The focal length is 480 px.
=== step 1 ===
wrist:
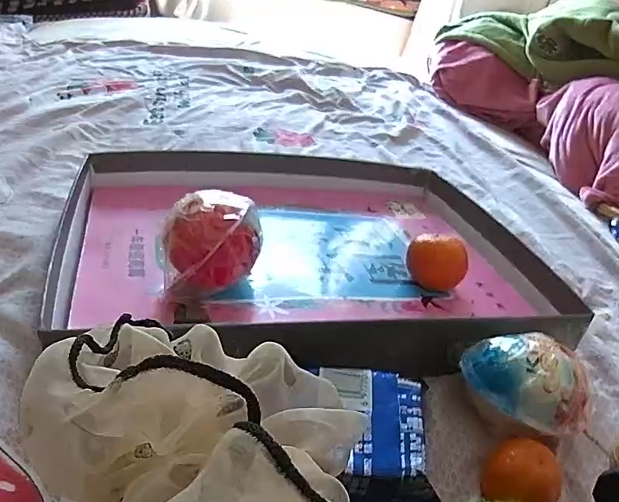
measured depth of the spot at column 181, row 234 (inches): 9.2
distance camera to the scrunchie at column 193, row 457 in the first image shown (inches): 2.8
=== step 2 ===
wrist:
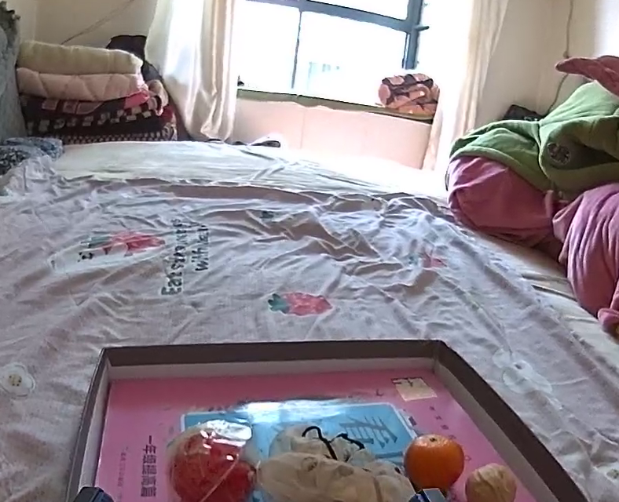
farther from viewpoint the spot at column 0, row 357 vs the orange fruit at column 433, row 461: spot at column 0, row 357
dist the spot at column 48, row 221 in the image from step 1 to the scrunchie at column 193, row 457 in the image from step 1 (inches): 11.2
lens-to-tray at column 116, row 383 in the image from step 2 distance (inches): 14.2
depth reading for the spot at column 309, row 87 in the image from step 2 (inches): 140.3
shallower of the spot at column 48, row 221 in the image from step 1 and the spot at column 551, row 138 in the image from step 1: spot at column 48, row 221 in the image from step 1
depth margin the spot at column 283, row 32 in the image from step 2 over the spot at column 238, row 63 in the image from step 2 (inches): 25.0
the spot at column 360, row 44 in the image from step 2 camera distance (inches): 139.7
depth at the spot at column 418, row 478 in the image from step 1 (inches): 6.2
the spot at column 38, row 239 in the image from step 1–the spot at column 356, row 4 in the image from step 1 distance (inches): 120.0
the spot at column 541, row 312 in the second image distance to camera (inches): 23.1
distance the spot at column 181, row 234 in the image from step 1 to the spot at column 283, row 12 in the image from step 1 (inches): 115.1
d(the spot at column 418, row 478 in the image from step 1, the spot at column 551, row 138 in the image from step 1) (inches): 32.2
